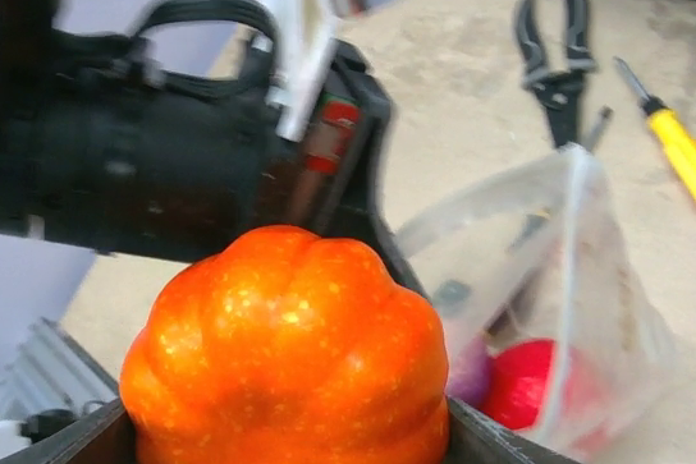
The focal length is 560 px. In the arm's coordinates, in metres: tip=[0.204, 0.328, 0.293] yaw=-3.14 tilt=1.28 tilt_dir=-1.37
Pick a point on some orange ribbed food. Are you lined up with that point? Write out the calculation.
Orange ribbed food: at (289, 389)
Spot straight below the gripper: (290, 410)
Error right in the picture ≈ 0.022 m
Error up in the picture ≈ -0.006 m (as if seen from straight overhead; perspective puts the point's pixel above the landing spot)
Picture right, in the arm's axes = (cos(yaw), sin(yaw)) = (cos(-3.14), sin(-3.14)) = (-1.000, -0.002)
Picture up, in the arm's axes = (-sin(yaw), cos(yaw)) = (0.002, -1.000)
Move = error right * picture right + error up * picture up = 0.022 * (-1.000, -0.002) + (-0.006) * (0.002, -1.000) = (-0.022, 0.006) m
Target = tip + move = (0.204, 0.328) + (-0.022, 0.006) = (0.182, 0.334) m
Length of the move = sqrt((-0.022)^2 + 0.006^2) = 0.023 m
Lined up (within 0.02 m)? 0.023 >= 0.02, so no
